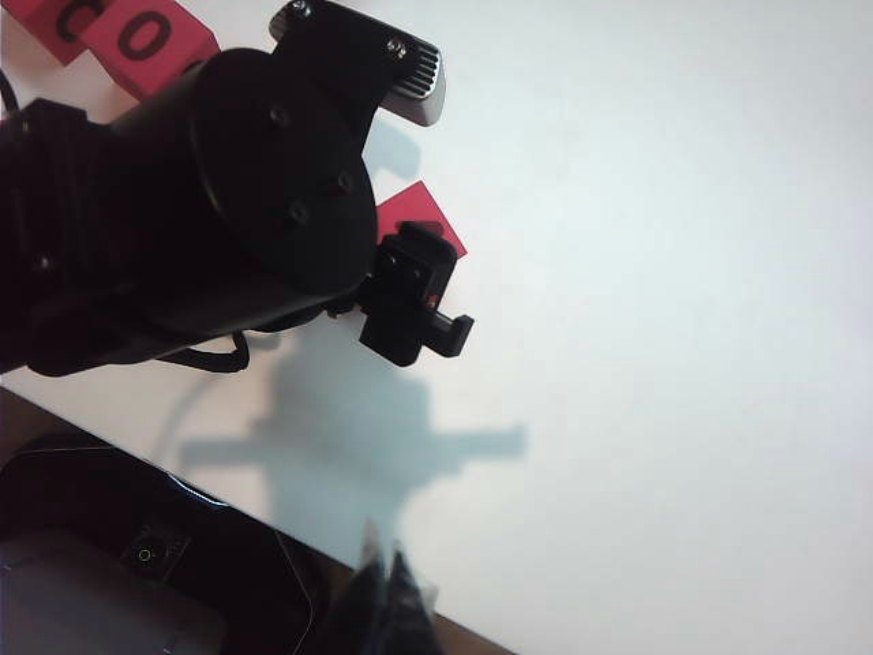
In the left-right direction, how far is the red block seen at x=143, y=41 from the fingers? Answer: Left: 16.2 cm.
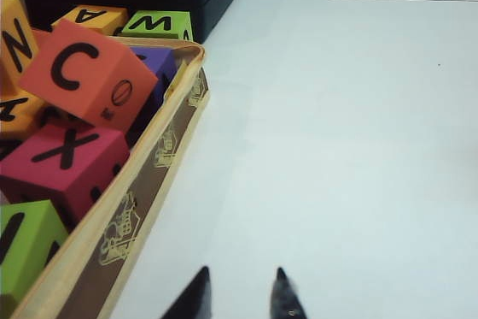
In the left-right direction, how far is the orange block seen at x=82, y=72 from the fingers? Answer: Left: 11.0 cm.
